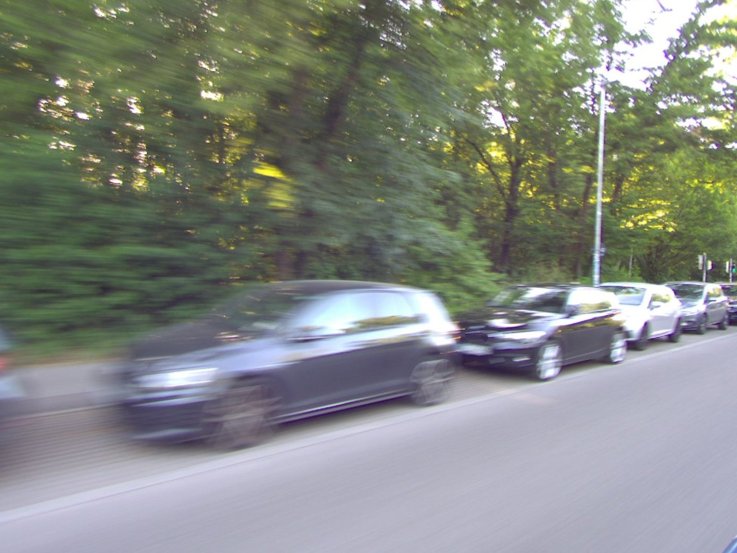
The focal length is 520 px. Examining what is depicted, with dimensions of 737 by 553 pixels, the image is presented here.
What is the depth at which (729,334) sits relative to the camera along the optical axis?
50.1ft

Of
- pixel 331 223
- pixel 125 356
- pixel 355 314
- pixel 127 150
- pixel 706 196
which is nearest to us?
pixel 125 356

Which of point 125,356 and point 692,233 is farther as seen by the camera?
point 692,233

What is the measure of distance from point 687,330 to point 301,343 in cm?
1491

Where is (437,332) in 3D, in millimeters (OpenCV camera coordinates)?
(831, 663, 6481)

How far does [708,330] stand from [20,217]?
17.3 metres

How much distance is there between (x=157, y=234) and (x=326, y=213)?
4.00 metres

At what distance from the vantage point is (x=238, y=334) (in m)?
4.90

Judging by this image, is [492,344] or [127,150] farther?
[127,150]

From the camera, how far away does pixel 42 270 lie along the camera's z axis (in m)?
7.60

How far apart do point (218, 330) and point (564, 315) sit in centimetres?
579

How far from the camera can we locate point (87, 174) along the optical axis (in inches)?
355

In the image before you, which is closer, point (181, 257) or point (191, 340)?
point (191, 340)

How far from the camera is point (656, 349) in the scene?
11.8 meters

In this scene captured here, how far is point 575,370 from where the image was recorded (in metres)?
8.93

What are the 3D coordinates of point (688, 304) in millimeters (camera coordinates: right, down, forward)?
(9158, 786, 15742)

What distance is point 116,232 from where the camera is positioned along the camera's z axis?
8.47 metres

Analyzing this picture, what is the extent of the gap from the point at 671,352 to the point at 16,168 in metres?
12.7

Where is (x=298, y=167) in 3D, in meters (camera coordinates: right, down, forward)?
(-1.47, -2.17, 10.79)

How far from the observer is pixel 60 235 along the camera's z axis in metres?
7.87

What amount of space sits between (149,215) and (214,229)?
1.11 m

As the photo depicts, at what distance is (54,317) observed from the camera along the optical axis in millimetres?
7682

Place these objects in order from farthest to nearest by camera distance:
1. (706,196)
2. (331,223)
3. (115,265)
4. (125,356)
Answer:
(706,196), (331,223), (115,265), (125,356)
